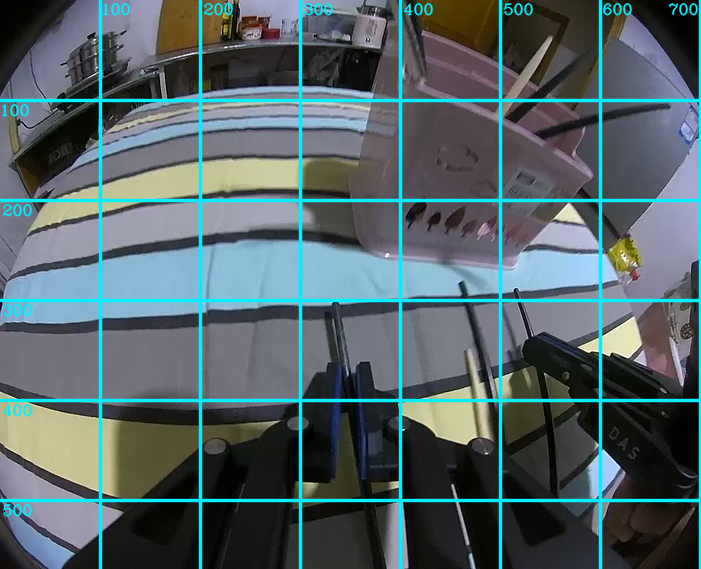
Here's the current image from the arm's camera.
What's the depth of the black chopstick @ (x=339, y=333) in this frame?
140 mm.
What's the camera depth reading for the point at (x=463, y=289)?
173 mm.
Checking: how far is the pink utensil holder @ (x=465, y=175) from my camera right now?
124 mm.
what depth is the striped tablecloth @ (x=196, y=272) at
141 mm.
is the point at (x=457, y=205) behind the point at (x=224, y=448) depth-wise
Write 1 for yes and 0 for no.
1
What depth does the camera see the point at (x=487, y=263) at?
189 mm.
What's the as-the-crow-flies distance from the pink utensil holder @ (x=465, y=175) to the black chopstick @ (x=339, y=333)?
109 mm.
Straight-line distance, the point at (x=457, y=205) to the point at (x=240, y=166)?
172 mm.
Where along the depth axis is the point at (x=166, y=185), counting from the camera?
171 mm.
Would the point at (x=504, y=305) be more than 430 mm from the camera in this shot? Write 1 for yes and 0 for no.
0
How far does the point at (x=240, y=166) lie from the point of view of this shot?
194 mm.
